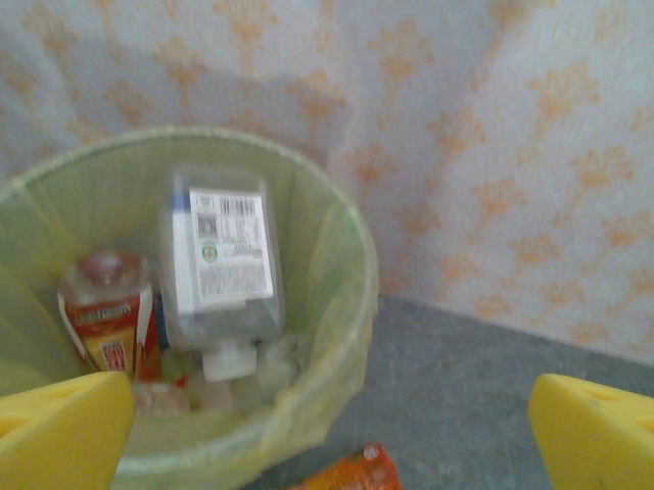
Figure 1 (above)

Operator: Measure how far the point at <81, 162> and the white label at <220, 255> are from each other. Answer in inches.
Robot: 5.2 inches
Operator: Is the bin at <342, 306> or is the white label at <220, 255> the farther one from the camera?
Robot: the white label
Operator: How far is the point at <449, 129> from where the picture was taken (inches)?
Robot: 15.3 inches
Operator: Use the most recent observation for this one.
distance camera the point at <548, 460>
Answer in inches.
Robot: 3.5 inches
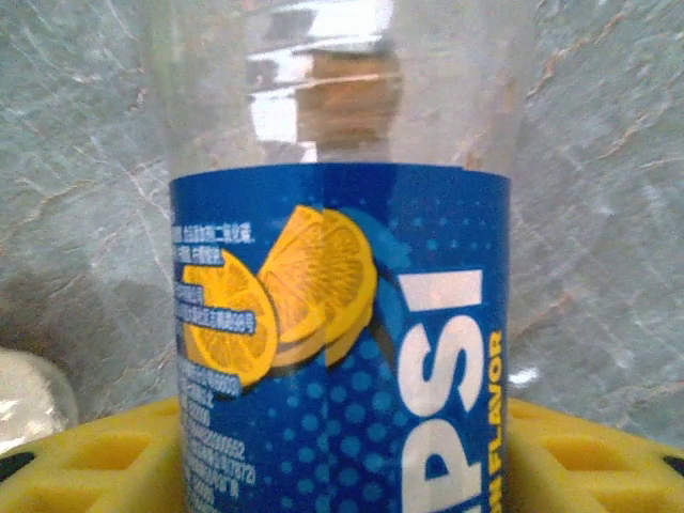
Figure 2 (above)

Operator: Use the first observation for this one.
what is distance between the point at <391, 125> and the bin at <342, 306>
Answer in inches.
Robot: 8.6 inches
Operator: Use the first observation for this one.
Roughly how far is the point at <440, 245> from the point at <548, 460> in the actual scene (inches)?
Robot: 16.8 inches
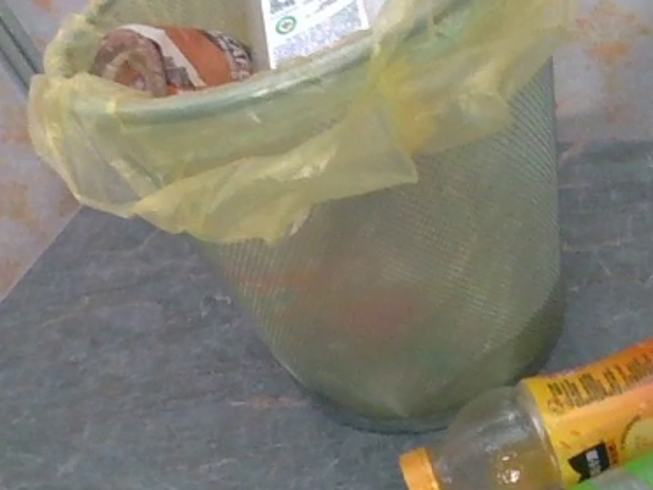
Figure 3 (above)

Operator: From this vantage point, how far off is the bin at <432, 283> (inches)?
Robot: 13.6 inches
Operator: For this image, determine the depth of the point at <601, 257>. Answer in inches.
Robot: 19.9 inches
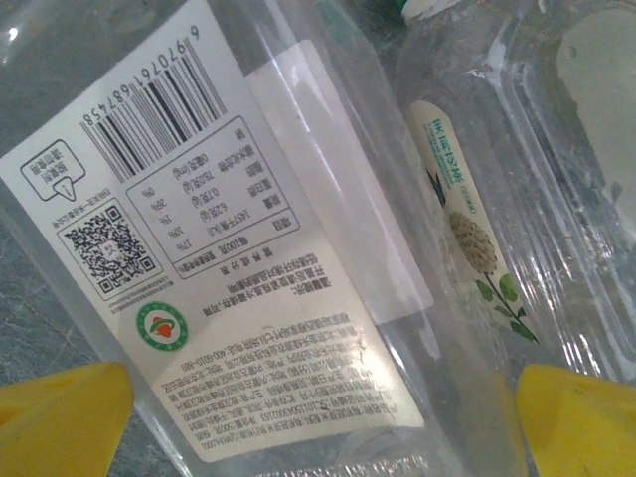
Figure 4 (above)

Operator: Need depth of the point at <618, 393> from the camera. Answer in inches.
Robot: 2.9 inches
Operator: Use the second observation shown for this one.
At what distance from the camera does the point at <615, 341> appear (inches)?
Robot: 4.5 inches
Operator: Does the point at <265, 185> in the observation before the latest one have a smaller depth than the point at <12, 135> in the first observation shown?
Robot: yep
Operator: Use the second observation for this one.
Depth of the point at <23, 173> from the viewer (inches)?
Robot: 4.4 inches
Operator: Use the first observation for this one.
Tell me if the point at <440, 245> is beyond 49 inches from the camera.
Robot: nope
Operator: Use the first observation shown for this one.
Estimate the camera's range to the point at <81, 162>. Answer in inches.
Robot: 12.1 inches
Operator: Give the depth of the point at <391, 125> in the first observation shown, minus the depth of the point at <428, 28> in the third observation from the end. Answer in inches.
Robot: 11.6 inches
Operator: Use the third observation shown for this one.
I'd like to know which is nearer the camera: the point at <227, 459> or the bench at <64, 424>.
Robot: the point at <227, 459>
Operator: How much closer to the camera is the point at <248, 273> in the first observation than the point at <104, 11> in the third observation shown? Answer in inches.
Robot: 3.8 inches
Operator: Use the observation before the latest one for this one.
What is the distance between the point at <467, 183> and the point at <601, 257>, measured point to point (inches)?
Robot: 9.3 inches
